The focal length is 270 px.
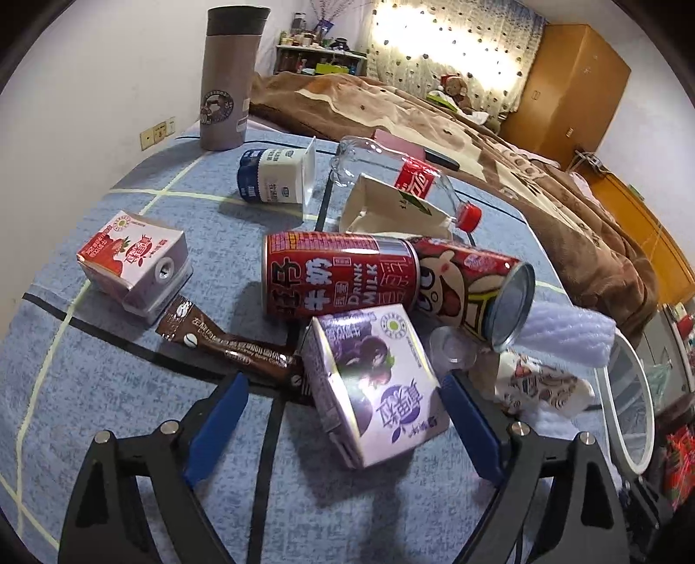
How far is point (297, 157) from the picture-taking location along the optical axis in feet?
0.598

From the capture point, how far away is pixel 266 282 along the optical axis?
0.405ft

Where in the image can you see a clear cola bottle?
(403,178)

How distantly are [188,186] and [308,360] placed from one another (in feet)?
0.716

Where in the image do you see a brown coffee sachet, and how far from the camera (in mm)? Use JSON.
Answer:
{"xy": [226, 344], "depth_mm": 128}

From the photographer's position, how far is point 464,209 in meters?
0.229

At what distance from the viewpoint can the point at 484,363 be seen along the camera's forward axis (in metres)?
0.126

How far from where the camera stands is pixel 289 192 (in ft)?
0.656

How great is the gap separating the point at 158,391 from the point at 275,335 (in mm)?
75

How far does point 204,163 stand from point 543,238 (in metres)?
0.698

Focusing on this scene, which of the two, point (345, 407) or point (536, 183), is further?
point (536, 183)

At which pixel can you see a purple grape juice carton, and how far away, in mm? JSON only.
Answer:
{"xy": [375, 383], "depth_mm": 105}

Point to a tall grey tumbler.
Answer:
(228, 78)

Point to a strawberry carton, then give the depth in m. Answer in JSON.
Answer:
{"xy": [134, 257], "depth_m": 0.115}

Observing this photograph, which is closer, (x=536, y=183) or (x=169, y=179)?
(x=169, y=179)

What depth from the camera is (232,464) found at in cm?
10.1

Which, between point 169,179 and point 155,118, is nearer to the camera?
point 169,179

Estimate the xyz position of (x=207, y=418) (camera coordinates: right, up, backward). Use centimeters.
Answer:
(-4.5, -3.9, -7.4)

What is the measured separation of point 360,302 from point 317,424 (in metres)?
0.067

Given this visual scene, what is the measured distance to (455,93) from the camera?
1.661 metres

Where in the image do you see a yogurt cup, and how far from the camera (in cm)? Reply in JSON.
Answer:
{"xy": [278, 175], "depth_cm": 18.8}

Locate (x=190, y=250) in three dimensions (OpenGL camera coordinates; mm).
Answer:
(-112, 36, -171)

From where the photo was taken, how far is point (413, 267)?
143mm
